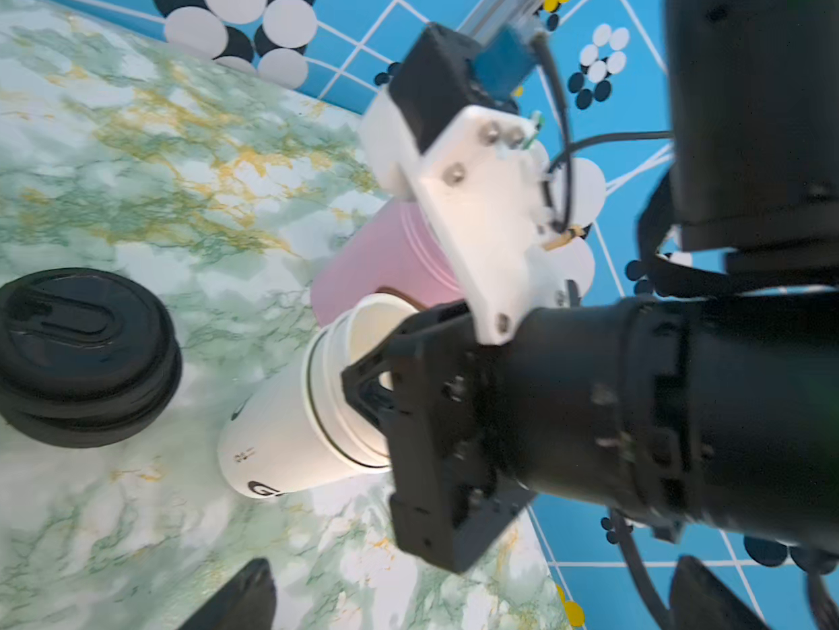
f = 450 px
Splitting the picture with one vertical line so the sip lid and the cup land on different sides, which side gets the sip lid: left or right? Left
Measured horizontally, which is nearer the left border of the photo: the sip lid or the cup? The sip lid
If you spun the picture half a turn, which of the sip lid or the cup would sit higher in the frame? The cup
